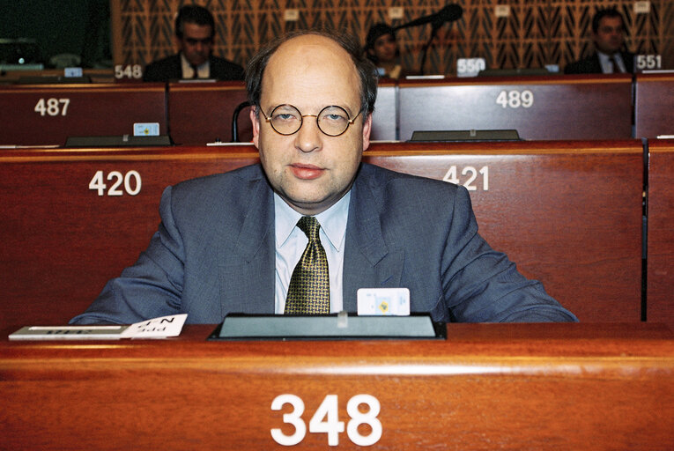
The camera is separated from the striped tie near (x=309, y=276) by 1.8 metres.
